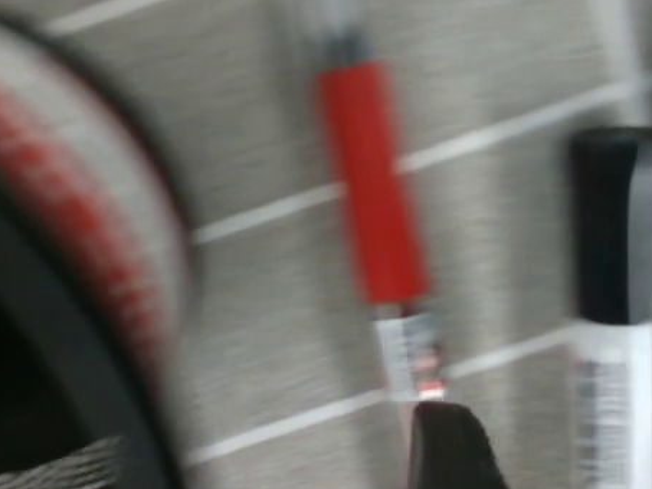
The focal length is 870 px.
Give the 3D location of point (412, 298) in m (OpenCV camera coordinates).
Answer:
(0.014, 0.009, 0.146)

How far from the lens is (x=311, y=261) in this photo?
15.3 centimetres

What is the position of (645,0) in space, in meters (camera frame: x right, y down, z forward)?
(0.052, -0.040, 0.150)

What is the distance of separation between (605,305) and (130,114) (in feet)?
0.277

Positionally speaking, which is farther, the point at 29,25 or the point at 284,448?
the point at 284,448

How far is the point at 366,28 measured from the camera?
0.145 metres

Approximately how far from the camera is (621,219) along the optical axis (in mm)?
143

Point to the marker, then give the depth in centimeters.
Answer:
(621,390), 14.9 centimeters

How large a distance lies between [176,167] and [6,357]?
0.045 m

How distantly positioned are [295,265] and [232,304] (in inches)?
0.52

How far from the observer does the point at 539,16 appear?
5.84 inches

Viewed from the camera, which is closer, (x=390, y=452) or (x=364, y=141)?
(x=364, y=141)

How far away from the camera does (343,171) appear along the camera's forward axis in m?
0.143

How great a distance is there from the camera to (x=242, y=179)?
0.488 feet

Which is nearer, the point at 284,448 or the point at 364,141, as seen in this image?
the point at 364,141

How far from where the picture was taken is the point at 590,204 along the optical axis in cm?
14.4

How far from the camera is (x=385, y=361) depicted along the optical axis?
5.89 inches

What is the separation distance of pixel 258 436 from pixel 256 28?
0.238ft
